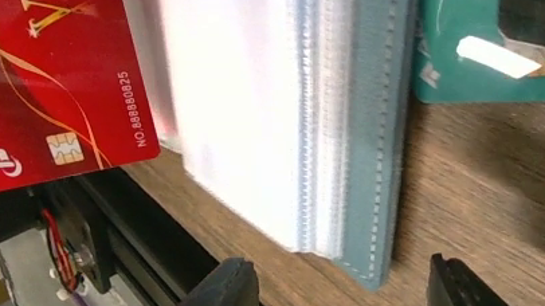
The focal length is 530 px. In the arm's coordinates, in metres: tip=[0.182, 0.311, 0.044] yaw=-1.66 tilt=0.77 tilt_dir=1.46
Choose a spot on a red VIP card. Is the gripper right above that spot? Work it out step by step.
Red VIP card: pixel (43, 94)
Spot straight below the gripper: (444, 213)
Offset right in the image ≈ -0.103 m
Offset up in the image ≈ 0.012 m
Image right, in the arm's axes = (cos(yaw), sin(yaw)) = (cos(-1.66), sin(-1.66)) = (-0.089, -0.996)
Image up, in the arm's axes = (-sin(yaw), cos(yaw)) = (0.996, -0.089)
Move = offset right × image right + offset up × image up = -0.103 × (-0.089, -0.996) + 0.012 × (0.996, -0.089) = (0.021, 0.102) m
Goal = tip + move = (0.182, 0.311) + (0.021, 0.102) = (0.203, 0.413) m
Distance to move = √(0.021² + 0.102²) = 0.104 m
Lined up (within 0.02 m)? 0.104 ≥ 0.02, so no
